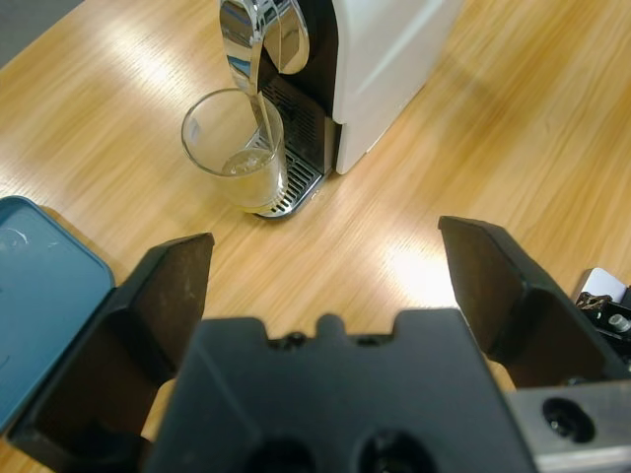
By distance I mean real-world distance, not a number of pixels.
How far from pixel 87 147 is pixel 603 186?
58.9 centimetres

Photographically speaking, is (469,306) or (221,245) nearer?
(469,306)

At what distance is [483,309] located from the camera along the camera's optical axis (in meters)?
0.092

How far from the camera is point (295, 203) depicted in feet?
0.954

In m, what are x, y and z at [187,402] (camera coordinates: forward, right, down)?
(0.046, -0.021, 0.023)

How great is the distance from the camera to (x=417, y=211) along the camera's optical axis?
0.320 m

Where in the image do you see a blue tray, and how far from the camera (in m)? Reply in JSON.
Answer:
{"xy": [39, 295], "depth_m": 0.280}

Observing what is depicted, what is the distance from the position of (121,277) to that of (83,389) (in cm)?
27.1

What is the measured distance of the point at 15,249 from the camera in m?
0.288

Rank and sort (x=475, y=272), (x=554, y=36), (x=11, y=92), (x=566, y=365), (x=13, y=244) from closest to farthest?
(x=566, y=365) → (x=475, y=272) → (x=13, y=244) → (x=11, y=92) → (x=554, y=36)

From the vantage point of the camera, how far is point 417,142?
0.339m

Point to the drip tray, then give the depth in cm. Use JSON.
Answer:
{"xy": [297, 181], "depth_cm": 29.4}

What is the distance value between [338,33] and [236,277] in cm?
22.1

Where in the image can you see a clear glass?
(237, 149)

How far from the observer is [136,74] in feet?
1.116

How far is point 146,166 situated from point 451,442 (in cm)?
36.7

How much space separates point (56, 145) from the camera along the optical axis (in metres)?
0.316

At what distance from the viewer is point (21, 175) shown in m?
0.307

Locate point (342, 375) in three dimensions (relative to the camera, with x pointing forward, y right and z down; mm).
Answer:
(48, 3, 20)

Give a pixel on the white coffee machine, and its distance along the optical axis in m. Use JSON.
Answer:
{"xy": [385, 58], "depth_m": 0.200}

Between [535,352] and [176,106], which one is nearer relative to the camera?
[535,352]
